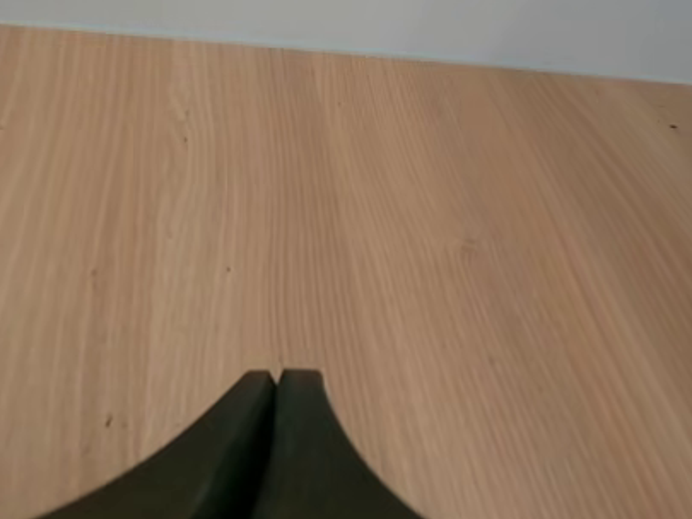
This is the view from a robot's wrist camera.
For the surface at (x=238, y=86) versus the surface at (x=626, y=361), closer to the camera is the surface at (x=626, y=361).
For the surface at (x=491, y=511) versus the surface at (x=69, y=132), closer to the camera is the surface at (x=491, y=511).
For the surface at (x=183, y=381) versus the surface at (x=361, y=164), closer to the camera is the surface at (x=183, y=381).
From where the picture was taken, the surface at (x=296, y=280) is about 28.3 centimetres away.
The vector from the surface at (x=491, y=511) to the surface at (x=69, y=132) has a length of 24.9 centimetres.
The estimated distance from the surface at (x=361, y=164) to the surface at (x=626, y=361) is 15.6 centimetres.
